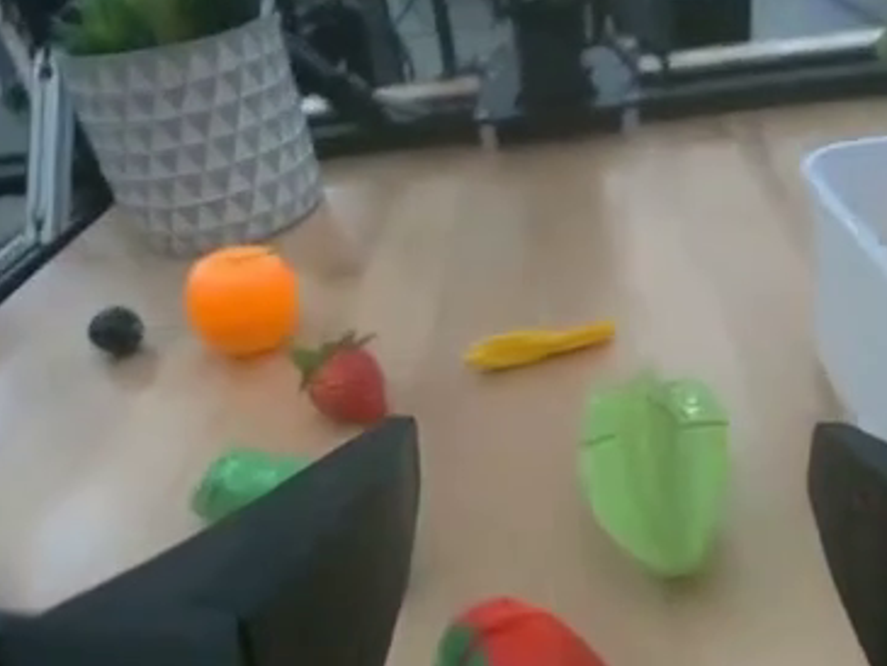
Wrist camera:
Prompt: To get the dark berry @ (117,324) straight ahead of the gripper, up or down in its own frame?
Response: Move the gripper down.

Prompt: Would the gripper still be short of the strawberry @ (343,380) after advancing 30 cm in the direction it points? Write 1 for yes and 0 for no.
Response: 0

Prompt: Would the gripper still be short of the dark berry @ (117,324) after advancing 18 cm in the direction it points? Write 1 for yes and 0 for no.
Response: 1

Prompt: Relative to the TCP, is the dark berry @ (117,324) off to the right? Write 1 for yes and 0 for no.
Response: 0

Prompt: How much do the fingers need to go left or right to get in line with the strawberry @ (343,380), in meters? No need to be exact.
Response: Around 0.09 m to the left.

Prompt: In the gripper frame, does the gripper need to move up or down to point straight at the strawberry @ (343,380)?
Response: It's down.

